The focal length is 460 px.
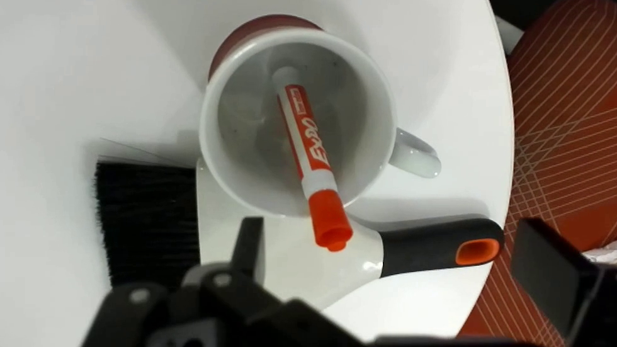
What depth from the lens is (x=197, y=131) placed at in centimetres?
29.9

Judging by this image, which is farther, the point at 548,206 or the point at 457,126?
the point at 548,206

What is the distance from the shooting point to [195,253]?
1.025 feet

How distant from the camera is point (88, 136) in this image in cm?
28.8

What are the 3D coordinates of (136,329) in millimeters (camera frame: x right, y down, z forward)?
(-36, 32, 94)

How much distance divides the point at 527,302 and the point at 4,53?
833mm

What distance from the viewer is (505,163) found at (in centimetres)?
35.7

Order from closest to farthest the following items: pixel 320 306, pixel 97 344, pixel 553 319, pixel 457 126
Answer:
pixel 97 344 → pixel 553 319 → pixel 457 126 → pixel 320 306

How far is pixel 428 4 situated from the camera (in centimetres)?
29.5

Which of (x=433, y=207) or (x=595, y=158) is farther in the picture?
(x=595, y=158)

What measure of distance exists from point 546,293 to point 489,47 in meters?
0.220

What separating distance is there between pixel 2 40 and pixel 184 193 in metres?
0.132

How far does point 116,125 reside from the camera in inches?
11.36

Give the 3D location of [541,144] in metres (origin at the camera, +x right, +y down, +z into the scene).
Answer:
(0.347, -0.043, 0.697)

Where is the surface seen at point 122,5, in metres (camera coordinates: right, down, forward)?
(-0.105, -0.095, 0.262)

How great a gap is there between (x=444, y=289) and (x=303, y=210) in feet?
0.658

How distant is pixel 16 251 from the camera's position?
0.310 m

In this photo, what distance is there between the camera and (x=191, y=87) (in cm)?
28.7

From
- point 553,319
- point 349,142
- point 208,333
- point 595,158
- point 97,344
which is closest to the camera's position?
point 97,344

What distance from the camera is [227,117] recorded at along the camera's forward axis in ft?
0.947

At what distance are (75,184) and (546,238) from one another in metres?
0.274

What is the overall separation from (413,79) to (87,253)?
0.255 m

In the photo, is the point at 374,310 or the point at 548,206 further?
the point at 548,206
